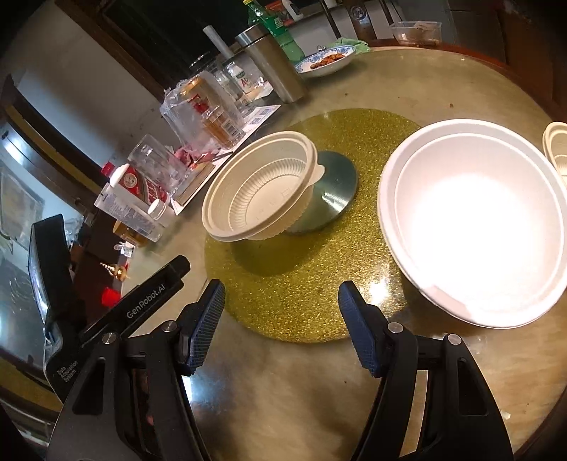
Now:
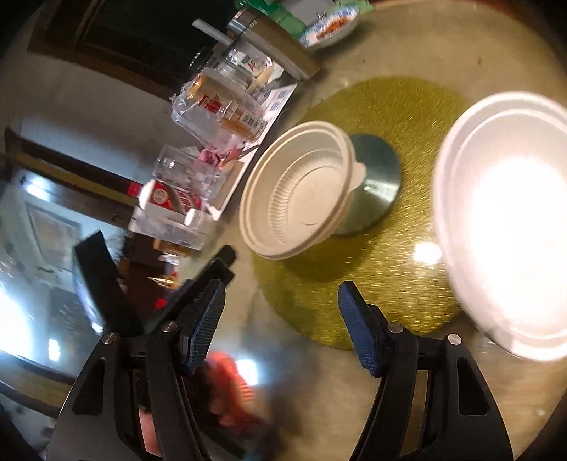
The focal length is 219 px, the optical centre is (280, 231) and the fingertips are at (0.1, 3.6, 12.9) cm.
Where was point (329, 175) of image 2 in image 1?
[291, 181]
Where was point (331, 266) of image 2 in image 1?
[280, 261]
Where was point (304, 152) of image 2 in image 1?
[274, 159]
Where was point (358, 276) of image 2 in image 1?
[306, 271]
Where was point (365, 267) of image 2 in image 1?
[314, 263]
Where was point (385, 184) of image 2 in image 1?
[341, 193]
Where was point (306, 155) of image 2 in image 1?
[275, 161]
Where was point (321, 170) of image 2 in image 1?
[285, 177]
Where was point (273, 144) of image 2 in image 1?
[248, 146]
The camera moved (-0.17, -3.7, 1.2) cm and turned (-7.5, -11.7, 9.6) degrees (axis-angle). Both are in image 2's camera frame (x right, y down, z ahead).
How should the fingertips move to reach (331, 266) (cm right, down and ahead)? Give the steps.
In image 1: (280, 261)
Lens distortion: small
With the camera's turn undone = (280, 261) rotated by (7.5, 11.7, -9.6) degrees = (328, 228)
Disparity in y = 228 − 266 = -38 px
Pixels from centre = 228 − 231 = -3 px
Depth = (focal length × move down − pixels from centre × move ahead) / disparity = (219 × (-3.7) − (-3) × 1.2) / (-38) = (-810.3 − (-3.6)) / (-38) = -806.7 / (-38) = 21.2 cm
Right of the camera = (x − centre x) × depth / focal length = (331 − 280) × 21.2 / 219 = 4.9 cm
Down from the camera = (y − centre y) × depth / focal length = (266 − 231) × 21.2 / 219 = 3.4 cm
From the fingertips = (right, down, depth) − fingertips = (4.9, 3.4, 21.2) − (0.1, 3.6, 12.9) = (4.8, -0.2, 8.3) cm
Between the fingers? no
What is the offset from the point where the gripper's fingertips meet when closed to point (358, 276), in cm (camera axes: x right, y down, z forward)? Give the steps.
In image 1: (306, 271)
Lens distortion: small
With the camera's turn undone = (306, 271) rotated by (7.5, 11.7, -9.6) degrees = (357, 234)
Disparity in y = 234 − 276 = -42 px
Pixels from centre = 234 − 231 = 3 px
Depth = (focal length × move down − pixels from centre × move ahead) / disparity = (219 × (-3.7) − 3 × 1.2) / (-42) = (-810.3 − 3.6) / (-42) = -813.9 / (-42) = 19.4 cm
Right of the camera ≈ 7.3 cm
Down from the camera ≈ 4.1 cm
From the fingertips = (right, down, depth) − fingertips = (7.3, 4.1, 19.4) − (0.1, 3.6, 12.9) = (7.2, 0.5, 6.5) cm
Between the fingers? no
